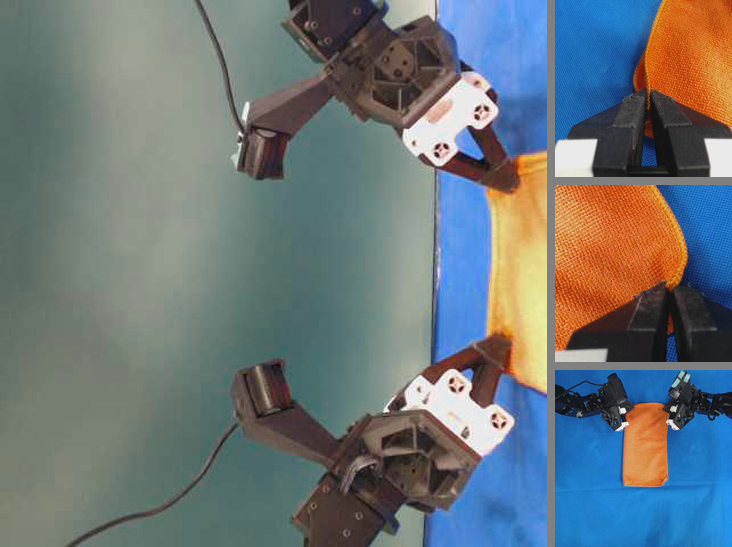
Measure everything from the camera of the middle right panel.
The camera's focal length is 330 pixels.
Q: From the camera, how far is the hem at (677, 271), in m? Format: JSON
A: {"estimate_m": 0.146}
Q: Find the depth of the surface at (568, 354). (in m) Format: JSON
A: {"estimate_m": 0.083}
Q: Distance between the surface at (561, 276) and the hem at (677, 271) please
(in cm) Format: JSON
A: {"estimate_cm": 6.3}
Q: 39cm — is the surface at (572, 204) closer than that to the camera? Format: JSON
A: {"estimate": true}
